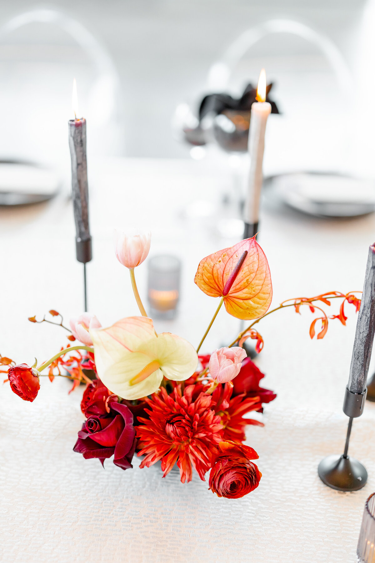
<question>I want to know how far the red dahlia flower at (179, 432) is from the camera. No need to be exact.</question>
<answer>I'd estimate 0.92 metres.</answer>
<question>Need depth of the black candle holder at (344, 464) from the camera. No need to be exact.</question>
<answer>The camera is 1.03 metres from the black candle holder at (344, 464).</answer>
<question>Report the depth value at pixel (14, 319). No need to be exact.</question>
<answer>Its depth is about 1.31 metres.</answer>
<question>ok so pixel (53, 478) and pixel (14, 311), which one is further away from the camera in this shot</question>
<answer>Looks like pixel (14, 311).</answer>
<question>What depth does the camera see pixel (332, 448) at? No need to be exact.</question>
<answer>Its depth is about 1.09 metres.</answer>
